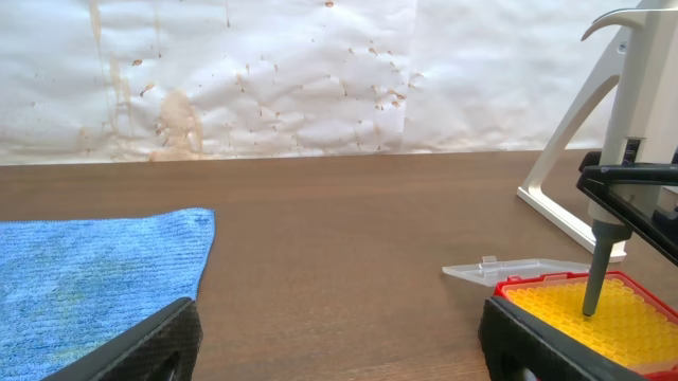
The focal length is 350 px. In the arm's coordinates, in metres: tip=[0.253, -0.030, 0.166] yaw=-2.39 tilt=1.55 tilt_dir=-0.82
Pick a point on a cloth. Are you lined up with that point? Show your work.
Cloth: pixel (95, 271)
Going straight down, the gripper lands: below the picture
Offset right in the picture ≈ -0.239 m
Offset up in the picture ≈ 0.179 m
Picture right, in the arm's axes = (cos(yaw), sin(yaw)) = (cos(-2.39), sin(-2.39)) = (-0.731, -0.683)
Picture up, in the arm's axes = (-sin(yaw), cos(yaw)) = (0.683, -0.731)
Move = offset right × picture right + offset up × picture up = -0.239 × (-0.731, -0.683) + 0.179 × (0.683, -0.731) = (0.297, 0.032) m
Target = tip + move = (0.253, -0.030) + (0.297, 0.032) = (0.550, 0.002) m
Length of the move = √(0.297² + 0.032²) = 0.299 m
Lined up (within 0.02 m)? 0.299 ≥ 0.02, so no
